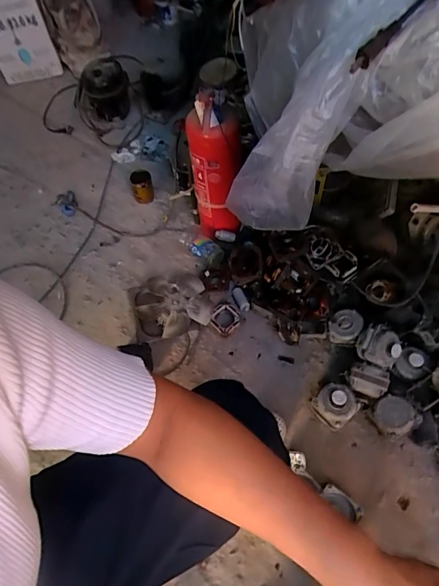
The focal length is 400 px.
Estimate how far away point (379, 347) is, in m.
0.844
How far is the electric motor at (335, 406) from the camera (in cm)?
87.4
